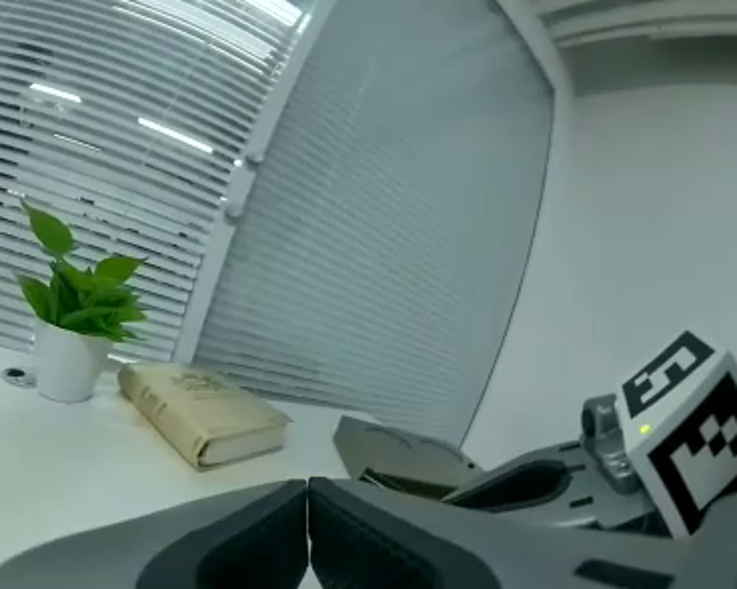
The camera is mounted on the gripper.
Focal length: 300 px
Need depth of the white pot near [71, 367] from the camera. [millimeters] The white pot near [71, 367] is at a depth of 231 mm.
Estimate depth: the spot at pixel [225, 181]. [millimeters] The spot at pixel [225, 181] is at a depth of 478 mm.
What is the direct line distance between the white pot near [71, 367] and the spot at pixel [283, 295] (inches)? Going straight from the white pot near [71, 367] to the spot at pixel [283, 295] covers 15.4 in.
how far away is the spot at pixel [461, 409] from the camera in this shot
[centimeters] The spot at pixel [461, 409] has a depth from the camera of 107.2 cm.
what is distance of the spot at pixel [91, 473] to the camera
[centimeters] In this image, the depth of the spot at pixel [91, 473] is roughly 16.2 cm.
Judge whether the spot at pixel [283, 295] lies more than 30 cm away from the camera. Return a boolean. true
